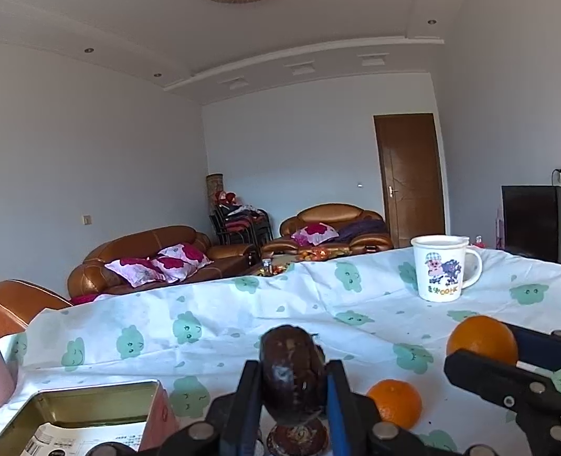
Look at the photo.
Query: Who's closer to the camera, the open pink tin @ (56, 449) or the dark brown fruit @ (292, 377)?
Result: The dark brown fruit.
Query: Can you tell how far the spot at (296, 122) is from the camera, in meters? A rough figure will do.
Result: About 4.62m.
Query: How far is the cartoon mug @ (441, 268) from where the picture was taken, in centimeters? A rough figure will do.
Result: About 45cm.
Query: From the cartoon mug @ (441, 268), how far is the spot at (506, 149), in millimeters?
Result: About 2563mm.
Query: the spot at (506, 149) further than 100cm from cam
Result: Yes.
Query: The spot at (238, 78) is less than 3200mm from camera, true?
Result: No.
